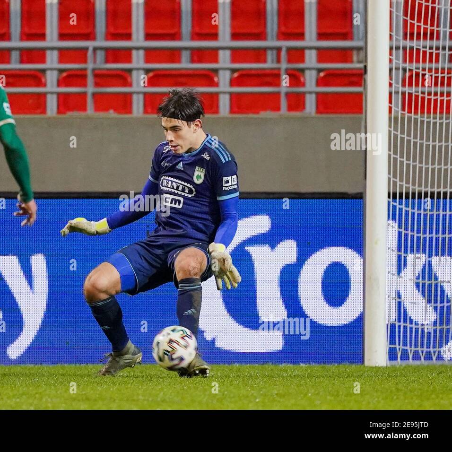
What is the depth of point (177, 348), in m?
9.711
